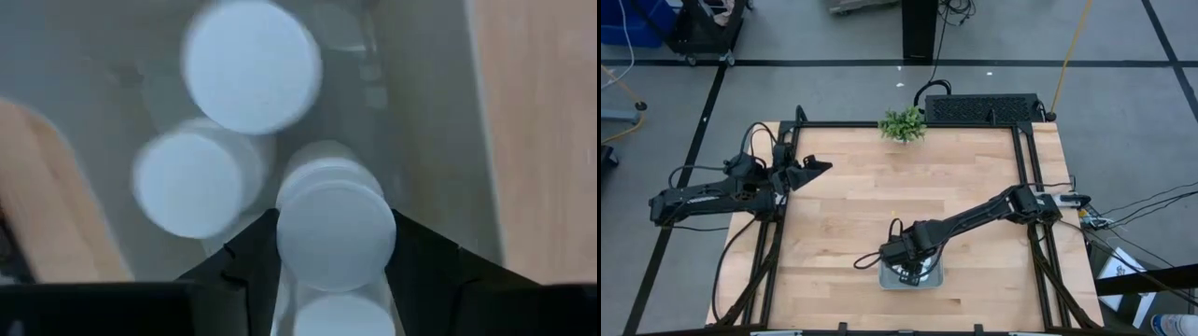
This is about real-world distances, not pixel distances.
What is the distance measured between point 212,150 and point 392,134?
9.5cm

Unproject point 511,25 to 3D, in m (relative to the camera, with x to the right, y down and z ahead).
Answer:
(0.105, -0.071, 0.148)

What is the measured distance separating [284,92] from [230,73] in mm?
18

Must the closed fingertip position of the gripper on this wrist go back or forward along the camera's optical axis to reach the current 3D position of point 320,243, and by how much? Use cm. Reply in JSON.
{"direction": "back", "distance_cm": 2.1}

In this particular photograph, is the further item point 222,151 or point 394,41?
point 394,41

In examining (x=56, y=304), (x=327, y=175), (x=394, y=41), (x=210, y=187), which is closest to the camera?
(x=56, y=304)

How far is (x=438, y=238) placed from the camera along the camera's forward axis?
79 millimetres

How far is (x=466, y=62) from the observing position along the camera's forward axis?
0.450 feet

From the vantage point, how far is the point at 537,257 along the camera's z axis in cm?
18.3

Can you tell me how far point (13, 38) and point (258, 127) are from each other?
16.8cm

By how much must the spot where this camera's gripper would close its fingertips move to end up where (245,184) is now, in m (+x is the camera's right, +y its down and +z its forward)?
(-0.031, -0.013, 0.003)

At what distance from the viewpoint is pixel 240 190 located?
0.11m

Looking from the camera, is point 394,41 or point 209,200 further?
point 394,41

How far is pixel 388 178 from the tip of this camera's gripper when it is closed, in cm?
7.0

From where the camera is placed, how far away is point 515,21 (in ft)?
0.48

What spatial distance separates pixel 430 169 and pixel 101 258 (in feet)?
0.71

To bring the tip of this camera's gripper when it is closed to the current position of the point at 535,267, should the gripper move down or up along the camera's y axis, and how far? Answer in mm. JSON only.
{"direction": "down", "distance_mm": 42}

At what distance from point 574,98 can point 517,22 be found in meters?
0.05

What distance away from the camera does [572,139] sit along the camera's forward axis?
16.2 centimetres

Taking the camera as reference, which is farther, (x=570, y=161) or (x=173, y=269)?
(x=173, y=269)

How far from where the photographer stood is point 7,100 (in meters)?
0.18

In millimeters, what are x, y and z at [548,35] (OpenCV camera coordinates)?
(123, -66, 148)

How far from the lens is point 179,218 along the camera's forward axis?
116 millimetres

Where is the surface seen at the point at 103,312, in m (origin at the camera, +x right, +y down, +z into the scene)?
(-0.023, 0.017, 0.035)

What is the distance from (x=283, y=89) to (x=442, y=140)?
93 mm

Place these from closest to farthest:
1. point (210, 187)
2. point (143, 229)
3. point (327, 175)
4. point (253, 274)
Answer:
point (253, 274) → point (327, 175) → point (210, 187) → point (143, 229)

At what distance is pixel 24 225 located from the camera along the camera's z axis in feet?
0.65
